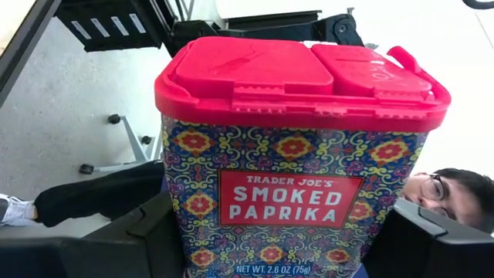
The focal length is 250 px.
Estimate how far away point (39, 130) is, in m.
1.109
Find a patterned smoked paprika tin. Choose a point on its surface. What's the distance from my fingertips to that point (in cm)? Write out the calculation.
Where the fingertips would meet: pixel (272, 185), depth ≈ 11.0 cm
Patterned smoked paprika tin: pixel (299, 123), depth ≈ 4.9 cm
Forward = object depth - fingertip depth = 4.9 - 11.0 = -6.1 cm
Right of the fingertips ≈ 0.0 cm
Down from the fingertips ≈ -2.3 cm
Total distance = √(forward² + right² + down²) = √((-6.1)² + 0.0² + (-2.3)²) = 6.5 cm
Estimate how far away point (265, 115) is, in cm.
4.8
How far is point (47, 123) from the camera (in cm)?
114.8
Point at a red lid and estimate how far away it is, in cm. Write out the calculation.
Pixel: (234, 81)
Edges: (158, 77), (447, 92)
Size in pixels = √((447 - 158)² + (92 - 77)²) = 289 px
True size ≈ 6.1 cm
Distance = focal length × true size / size in pixels = 250 × 6.1 / 289 = 5.3 cm
